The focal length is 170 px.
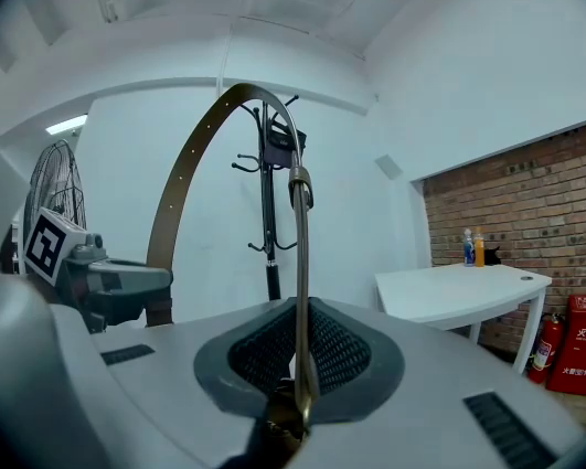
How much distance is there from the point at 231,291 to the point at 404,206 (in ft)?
4.622

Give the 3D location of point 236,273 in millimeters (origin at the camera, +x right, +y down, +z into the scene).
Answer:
(-311, 216, 900)

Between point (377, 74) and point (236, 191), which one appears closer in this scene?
point (236, 191)

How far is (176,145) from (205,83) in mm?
514

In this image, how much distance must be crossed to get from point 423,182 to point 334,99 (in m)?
1.047

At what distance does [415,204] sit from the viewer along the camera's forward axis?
1.168 meters

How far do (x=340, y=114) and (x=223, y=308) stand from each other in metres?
1.651

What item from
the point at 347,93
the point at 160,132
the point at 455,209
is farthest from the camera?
the point at 347,93

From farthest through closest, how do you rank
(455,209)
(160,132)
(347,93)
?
(347,93) → (455,209) → (160,132)

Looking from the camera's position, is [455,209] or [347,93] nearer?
[455,209]

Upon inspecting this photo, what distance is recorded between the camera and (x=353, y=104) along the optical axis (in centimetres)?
114.1

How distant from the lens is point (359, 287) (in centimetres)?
115.7

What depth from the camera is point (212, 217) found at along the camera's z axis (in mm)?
860

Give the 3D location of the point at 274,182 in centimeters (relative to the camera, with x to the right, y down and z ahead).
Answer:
(-11.6, -31.2, 97.1)

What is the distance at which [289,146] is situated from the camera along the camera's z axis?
556 mm

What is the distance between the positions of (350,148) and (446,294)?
1161 mm

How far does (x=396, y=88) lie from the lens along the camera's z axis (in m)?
1.014

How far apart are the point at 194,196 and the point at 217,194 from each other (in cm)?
12.8

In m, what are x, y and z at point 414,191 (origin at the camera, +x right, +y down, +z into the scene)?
(1.021, -0.343, 1.168)

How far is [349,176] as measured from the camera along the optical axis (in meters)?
1.150

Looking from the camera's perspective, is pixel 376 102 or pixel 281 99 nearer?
pixel 281 99

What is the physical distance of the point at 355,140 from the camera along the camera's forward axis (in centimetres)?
119.2

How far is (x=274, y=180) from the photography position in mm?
972
